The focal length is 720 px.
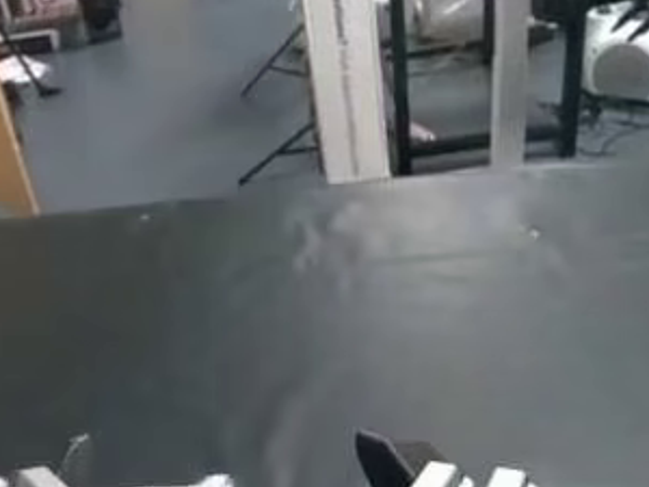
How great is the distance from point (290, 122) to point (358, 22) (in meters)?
1.820

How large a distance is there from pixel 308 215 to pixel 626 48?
7.450 feet

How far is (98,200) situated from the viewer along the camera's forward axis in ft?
8.441

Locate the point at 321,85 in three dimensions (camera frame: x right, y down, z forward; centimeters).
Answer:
(-1.1, -26.5, 123.2)

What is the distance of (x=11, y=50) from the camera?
4.472 metres

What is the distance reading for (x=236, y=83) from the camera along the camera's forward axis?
3.569 m

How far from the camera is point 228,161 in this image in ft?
8.983

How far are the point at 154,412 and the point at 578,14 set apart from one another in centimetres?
208.5

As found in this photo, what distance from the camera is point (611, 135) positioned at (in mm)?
2467

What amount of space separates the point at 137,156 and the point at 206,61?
4.114 feet

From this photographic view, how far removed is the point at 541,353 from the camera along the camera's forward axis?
1.258 ft

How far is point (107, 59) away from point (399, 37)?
265.0 centimetres

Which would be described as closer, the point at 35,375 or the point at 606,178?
the point at 35,375

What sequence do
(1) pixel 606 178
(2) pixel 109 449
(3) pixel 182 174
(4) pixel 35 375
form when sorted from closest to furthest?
(2) pixel 109 449 < (4) pixel 35 375 < (1) pixel 606 178 < (3) pixel 182 174

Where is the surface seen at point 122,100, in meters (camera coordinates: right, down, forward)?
(-1.044, -0.739, 3.588)

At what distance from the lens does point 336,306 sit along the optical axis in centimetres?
43.5

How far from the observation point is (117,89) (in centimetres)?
375.3

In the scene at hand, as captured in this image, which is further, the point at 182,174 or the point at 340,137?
the point at 182,174

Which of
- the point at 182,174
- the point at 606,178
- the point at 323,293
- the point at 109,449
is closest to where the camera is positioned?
the point at 109,449

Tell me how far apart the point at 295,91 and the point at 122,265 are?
289.6 centimetres

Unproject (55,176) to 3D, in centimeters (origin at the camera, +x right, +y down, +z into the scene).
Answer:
(-112.0, -28.4, 284.0)

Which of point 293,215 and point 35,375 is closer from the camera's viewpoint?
point 35,375

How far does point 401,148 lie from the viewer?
2.307 meters
